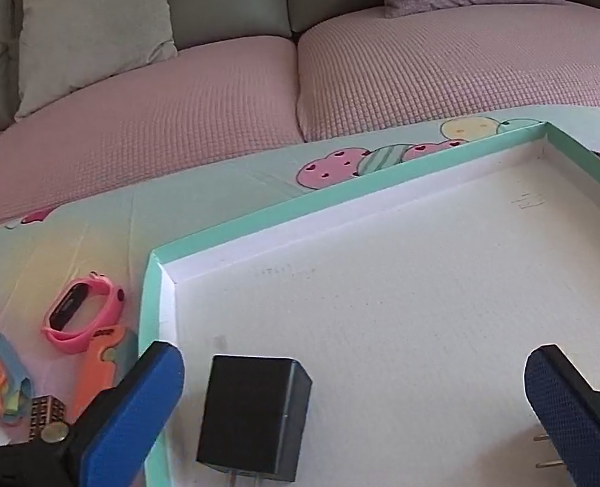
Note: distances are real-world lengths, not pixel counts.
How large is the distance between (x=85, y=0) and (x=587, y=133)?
91.5 cm

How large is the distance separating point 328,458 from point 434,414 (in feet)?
0.167

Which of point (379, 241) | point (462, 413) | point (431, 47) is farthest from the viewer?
point (431, 47)

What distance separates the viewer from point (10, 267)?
327 mm

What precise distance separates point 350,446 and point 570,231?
0.594 ft

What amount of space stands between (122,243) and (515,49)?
515 mm

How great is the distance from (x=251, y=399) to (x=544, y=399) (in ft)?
0.377

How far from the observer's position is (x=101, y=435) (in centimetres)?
7.2

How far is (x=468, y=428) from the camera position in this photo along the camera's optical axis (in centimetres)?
15.5

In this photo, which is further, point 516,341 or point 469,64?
point 469,64

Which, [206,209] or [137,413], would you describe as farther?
[206,209]

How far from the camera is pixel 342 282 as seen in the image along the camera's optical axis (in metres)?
0.233

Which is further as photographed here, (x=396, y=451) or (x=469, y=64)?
(x=469, y=64)

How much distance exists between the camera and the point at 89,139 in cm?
51.2

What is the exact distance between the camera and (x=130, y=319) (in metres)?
0.256

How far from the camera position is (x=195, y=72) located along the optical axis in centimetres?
62.2

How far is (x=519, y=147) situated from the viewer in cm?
25.7

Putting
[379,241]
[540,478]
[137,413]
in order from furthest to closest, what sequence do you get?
[379,241], [540,478], [137,413]

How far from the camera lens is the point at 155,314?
8.76 inches

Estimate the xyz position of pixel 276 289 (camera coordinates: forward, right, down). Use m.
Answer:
(0.242, -0.014, 0.027)

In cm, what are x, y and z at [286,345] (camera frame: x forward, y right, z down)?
(21.2, -0.8, 5.4)

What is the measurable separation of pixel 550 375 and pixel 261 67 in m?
0.624

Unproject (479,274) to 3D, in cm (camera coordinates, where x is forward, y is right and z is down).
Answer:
(21.2, 9.9, 1.8)
